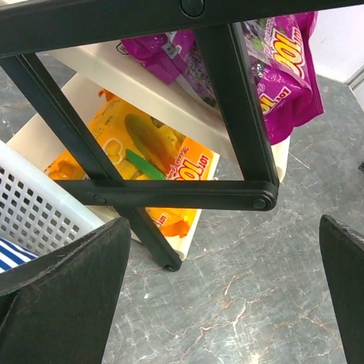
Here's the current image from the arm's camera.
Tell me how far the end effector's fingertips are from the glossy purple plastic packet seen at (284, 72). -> 127 millimetres away.
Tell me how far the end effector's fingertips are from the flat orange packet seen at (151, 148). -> 263 millimetres away.
